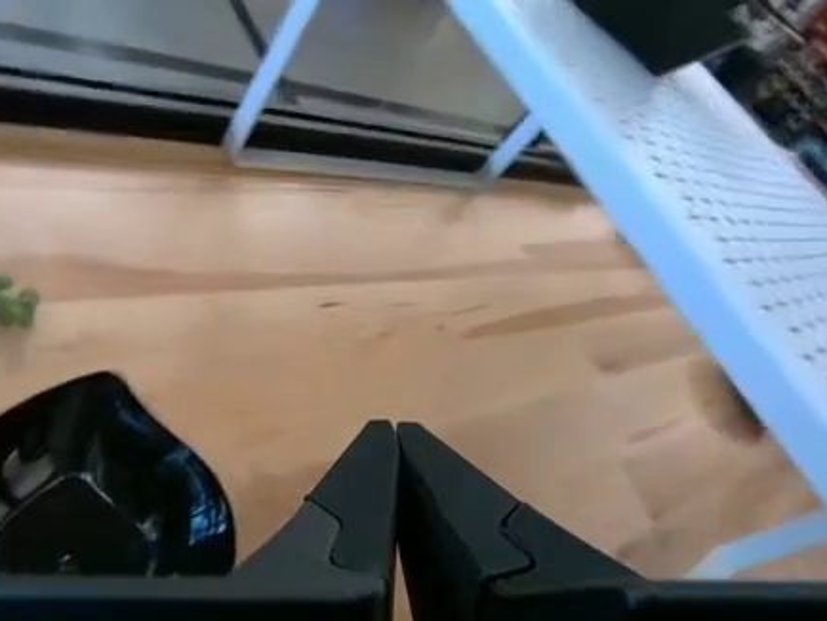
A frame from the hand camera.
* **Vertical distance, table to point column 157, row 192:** 0.0cm.
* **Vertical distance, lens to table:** 20.3cm.
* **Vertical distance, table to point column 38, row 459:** 1.9cm.
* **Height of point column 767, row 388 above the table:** 14.8cm.
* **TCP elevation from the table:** 12.3cm.
